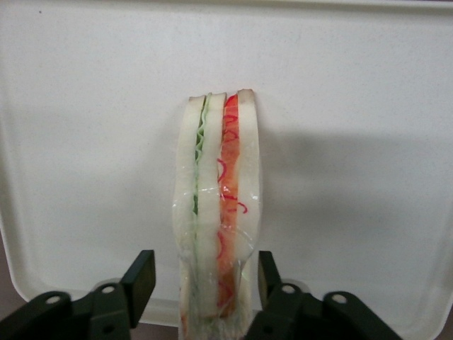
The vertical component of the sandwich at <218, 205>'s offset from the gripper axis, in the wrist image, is 3.7cm up.
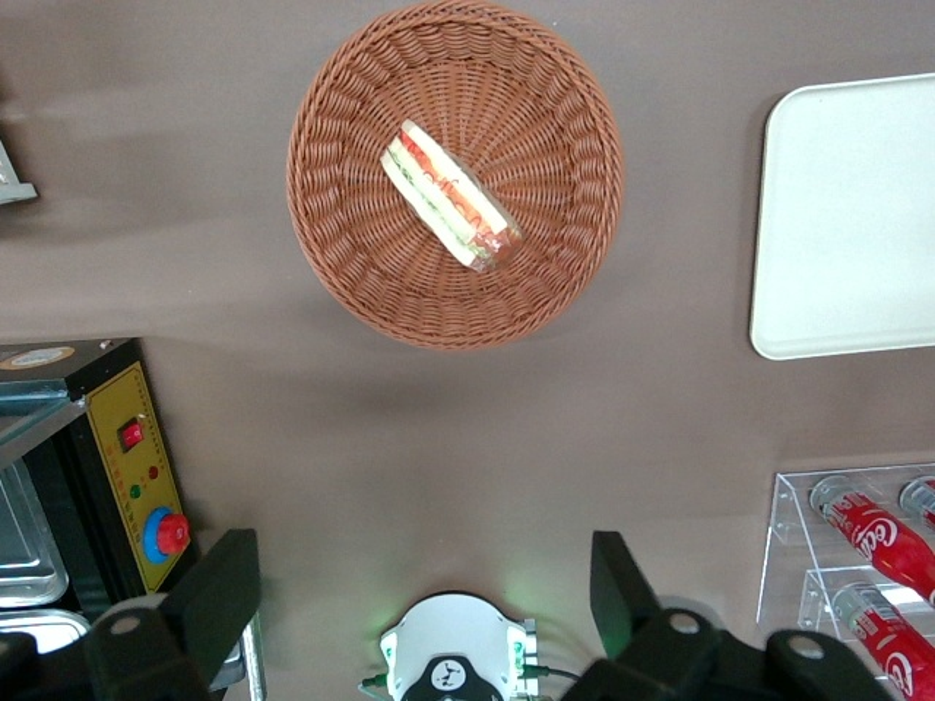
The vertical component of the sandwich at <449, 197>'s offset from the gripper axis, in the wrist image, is 13.0cm up.
